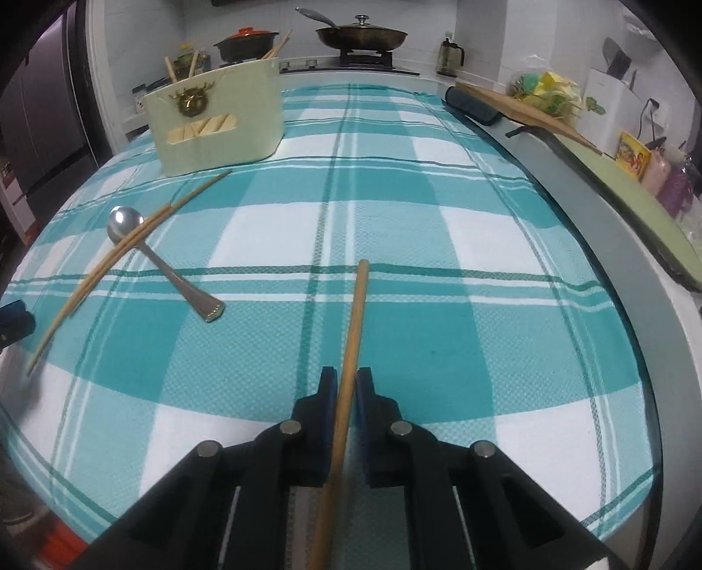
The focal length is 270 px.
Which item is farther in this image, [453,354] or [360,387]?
[453,354]

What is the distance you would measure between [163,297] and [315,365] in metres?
0.118

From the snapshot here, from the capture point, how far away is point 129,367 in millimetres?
123

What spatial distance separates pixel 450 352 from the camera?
0.134 meters

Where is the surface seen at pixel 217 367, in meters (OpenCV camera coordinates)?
(-0.068, 0.034, 0.128)

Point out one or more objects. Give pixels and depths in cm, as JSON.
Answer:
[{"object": "single wooden chopstick", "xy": [351, 342], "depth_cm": 13.8}, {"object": "holder", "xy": [215, 118], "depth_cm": 21.7}, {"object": "tabletop", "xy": [504, 245], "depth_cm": 18.6}, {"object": "spoon", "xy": [125, 221], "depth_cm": 18.3}]

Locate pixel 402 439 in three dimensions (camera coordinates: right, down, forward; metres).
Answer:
(0.016, 0.039, 0.069)

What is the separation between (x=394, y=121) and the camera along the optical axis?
0.367 metres

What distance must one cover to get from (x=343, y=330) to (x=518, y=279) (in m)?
0.130

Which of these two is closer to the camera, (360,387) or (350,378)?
(360,387)

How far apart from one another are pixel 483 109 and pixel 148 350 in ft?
1.781

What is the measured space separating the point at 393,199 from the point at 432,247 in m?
0.064

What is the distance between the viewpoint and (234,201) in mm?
221

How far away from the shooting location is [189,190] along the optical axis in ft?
0.782

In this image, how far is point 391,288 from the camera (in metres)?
0.160

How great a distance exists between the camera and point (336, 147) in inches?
11.33

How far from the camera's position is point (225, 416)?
11.3cm

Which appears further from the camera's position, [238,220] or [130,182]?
[130,182]
